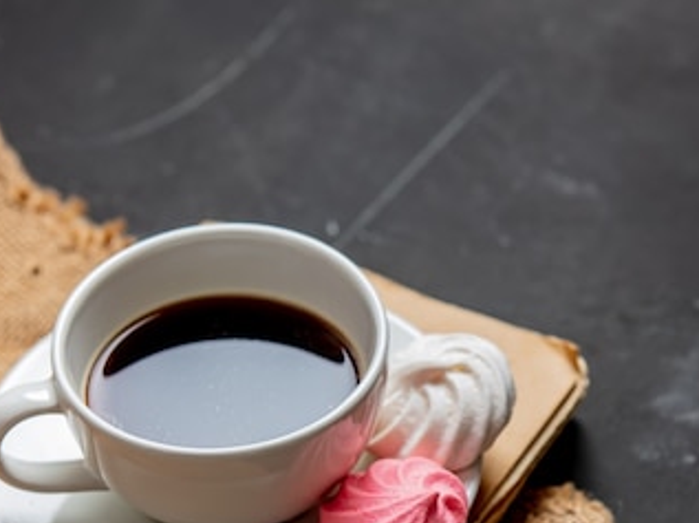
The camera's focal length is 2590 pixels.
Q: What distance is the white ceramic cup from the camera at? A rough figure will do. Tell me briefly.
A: Depth: 68 centimeters.
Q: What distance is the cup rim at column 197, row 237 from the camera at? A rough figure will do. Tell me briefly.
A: Depth: 73 centimeters.
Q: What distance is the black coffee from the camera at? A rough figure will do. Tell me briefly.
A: Depth: 72 centimeters.
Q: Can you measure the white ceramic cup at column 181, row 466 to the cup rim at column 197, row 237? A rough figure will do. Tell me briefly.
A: Just about 8 centimeters.
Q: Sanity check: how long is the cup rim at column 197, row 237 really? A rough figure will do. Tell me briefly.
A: Around 9 centimeters long.
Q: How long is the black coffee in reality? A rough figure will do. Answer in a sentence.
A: It comes to about 7 centimeters.
